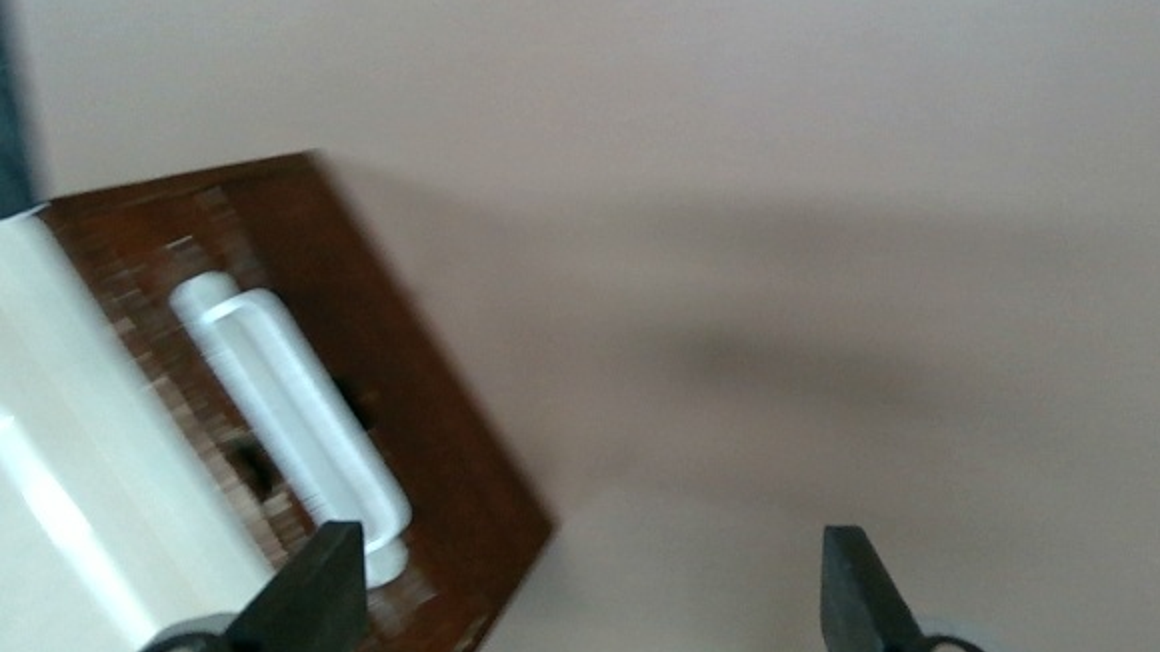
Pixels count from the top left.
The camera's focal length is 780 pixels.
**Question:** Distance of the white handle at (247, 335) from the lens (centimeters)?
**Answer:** Close to 44.1 centimeters.

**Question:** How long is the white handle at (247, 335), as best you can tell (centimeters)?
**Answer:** Probably 21.0 centimeters.

